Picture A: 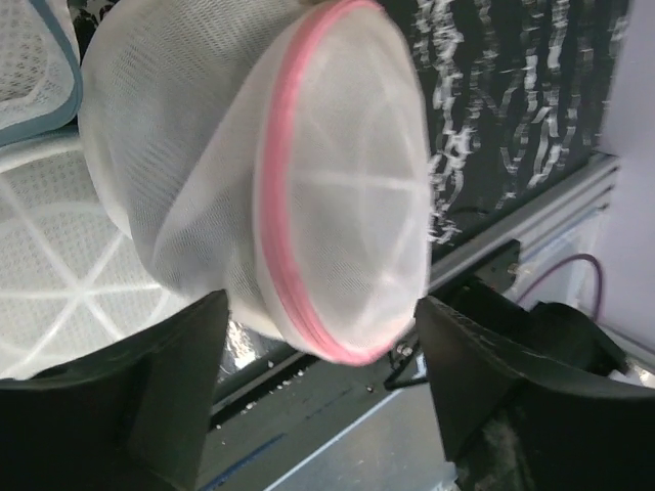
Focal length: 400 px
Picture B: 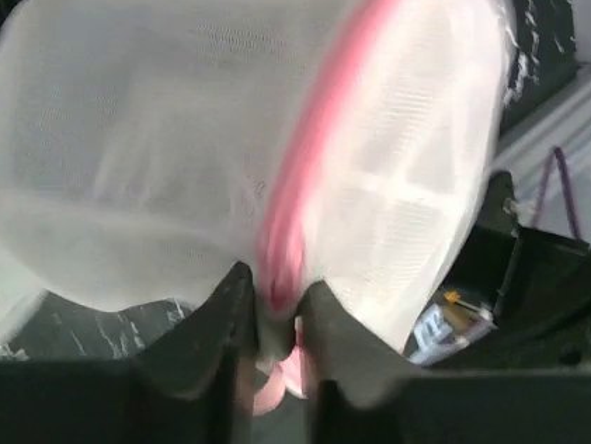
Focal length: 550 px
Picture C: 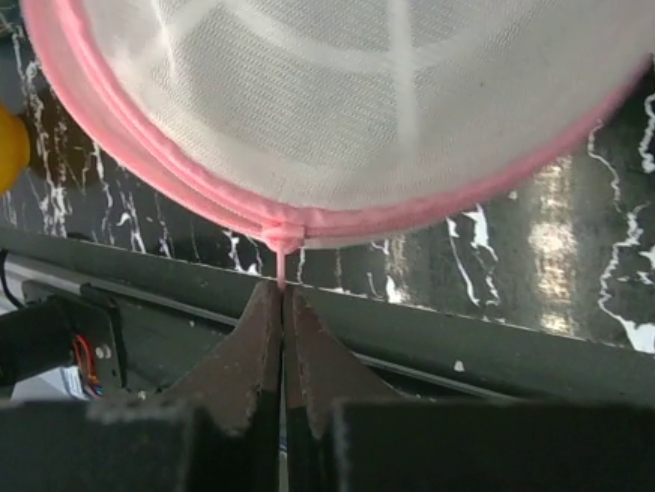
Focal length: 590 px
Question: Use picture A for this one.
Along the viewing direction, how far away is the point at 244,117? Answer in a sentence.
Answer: Its depth is about 13.2 cm.

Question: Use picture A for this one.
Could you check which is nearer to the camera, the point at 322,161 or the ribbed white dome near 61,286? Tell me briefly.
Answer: the point at 322,161

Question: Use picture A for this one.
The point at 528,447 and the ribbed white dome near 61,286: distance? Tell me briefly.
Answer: About 21.4 cm.

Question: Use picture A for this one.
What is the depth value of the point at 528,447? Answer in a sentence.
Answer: That's 6.6 cm.

